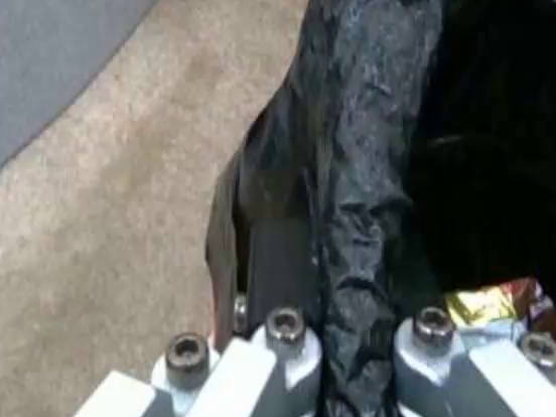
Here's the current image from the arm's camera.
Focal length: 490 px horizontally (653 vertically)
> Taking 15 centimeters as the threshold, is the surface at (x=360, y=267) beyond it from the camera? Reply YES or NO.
NO
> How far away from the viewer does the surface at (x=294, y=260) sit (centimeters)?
11 centimeters
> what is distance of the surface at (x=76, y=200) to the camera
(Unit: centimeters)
52 centimeters
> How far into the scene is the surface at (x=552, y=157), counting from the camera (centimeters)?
21 centimeters
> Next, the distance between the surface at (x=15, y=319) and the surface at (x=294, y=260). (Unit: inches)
17 inches
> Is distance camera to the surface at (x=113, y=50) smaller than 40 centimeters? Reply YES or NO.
NO
